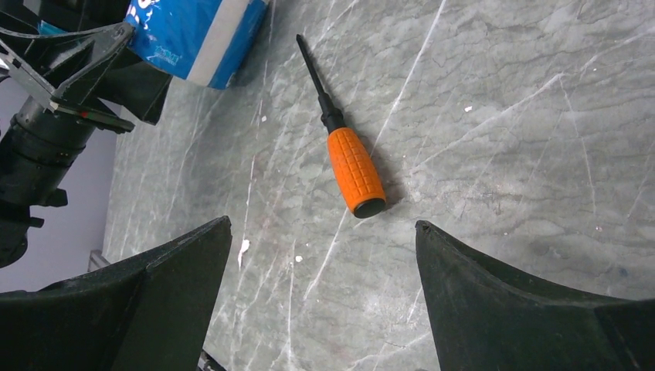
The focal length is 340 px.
Q: If a level laser beam moves upward across the image from its bottom, which of the screwdriver @ (x=355, y=174) or the blue-wrapped roll @ (x=194, y=38) does it cross first?
A: the screwdriver
Q: Would pulling the blue-wrapped roll @ (x=194, y=38) toward the screwdriver @ (x=355, y=174) mean dragging it to the left in the image?
A: no
Q: If the blue-wrapped roll @ (x=194, y=38) were removed, would the number of items to the left of the gripper, from the camera's view, go down?
A: yes
Q: With y measured upward from the image's bottom edge, is the y of the screwdriver @ (x=355, y=174) less than the y of the blue-wrapped roll @ (x=194, y=38)?
A: yes
